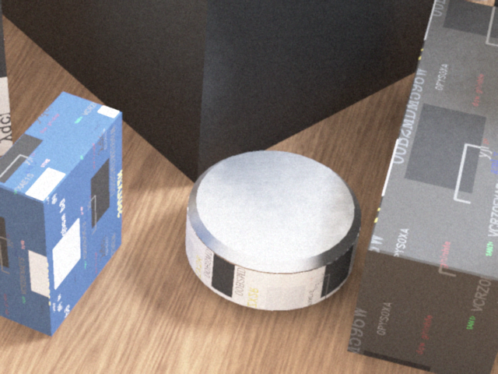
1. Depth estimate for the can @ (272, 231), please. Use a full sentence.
The distance between the lens and the can @ (272, 231) is 57.4 cm.
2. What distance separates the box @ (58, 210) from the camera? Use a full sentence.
From the lens, the box @ (58, 210) is about 52.1 cm away.
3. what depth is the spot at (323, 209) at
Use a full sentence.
The scene depth at the spot at (323, 209) is 58.8 cm.
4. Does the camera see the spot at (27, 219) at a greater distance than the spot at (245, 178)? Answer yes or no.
no
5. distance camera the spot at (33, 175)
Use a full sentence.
The range from the camera to the spot at (33, 175) is 51.4 cm.
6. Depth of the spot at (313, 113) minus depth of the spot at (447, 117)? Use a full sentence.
Compared with the spot at (447, 117), the spot at (313, 113) is farther from the lens by 9.1 cm.
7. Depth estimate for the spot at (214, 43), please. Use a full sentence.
The spot at (214, 43) lies at roughly 58.6 cm from the camera.
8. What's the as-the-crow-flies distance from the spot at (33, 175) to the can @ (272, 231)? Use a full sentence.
The segment joining the spot at (33, 175) and the can @ (272, 231) has a length of 12.2 cm.
